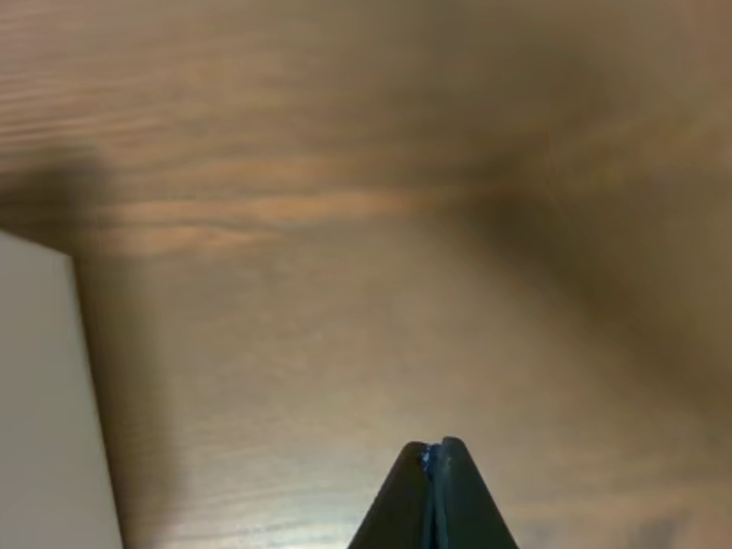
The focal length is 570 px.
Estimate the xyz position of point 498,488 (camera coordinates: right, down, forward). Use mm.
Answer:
(69, 111, 291)

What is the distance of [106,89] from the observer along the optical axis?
0.352m

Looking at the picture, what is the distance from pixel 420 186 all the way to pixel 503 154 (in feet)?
0.170

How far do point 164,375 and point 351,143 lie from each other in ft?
0.535

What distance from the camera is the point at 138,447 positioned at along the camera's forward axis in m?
0.311

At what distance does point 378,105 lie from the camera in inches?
13.26

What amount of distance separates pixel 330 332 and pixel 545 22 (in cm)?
22.7

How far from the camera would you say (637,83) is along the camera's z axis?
12.85 inches

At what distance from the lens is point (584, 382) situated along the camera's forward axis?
0.297 m

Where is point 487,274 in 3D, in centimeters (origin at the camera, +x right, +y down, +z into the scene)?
(6.8, 0.0, 31.3)

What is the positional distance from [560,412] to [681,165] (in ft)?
0.526

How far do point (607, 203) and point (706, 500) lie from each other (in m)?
0.167

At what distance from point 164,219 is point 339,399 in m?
0.140

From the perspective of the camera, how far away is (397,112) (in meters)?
0.335

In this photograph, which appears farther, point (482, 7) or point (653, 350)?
point (482, 7)

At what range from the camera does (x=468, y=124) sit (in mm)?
330

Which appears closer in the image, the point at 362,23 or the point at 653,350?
the point at 653,350

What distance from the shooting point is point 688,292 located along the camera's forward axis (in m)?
0.301

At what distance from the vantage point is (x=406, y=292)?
31.5 centimetres

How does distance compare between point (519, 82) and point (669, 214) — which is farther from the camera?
point (519, 82)

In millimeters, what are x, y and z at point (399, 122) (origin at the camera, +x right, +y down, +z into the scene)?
(21, -88, 334)
